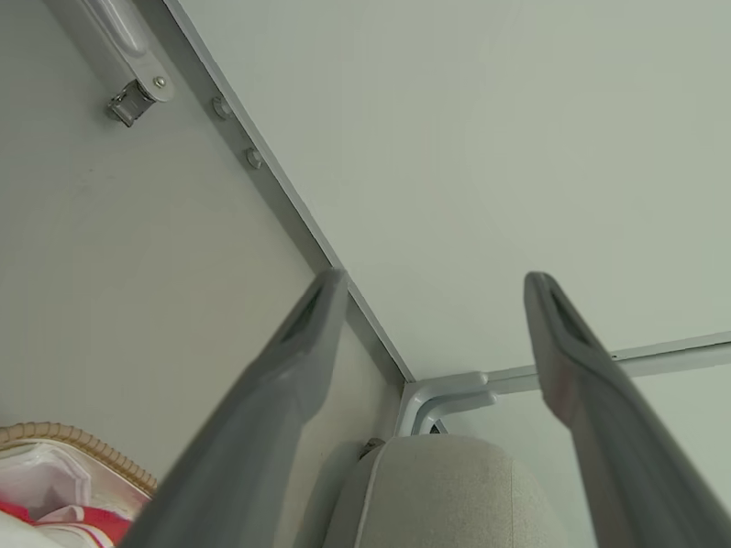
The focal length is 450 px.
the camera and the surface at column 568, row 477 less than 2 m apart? Yes
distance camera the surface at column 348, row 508 ~0.716 m
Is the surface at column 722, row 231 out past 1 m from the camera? No
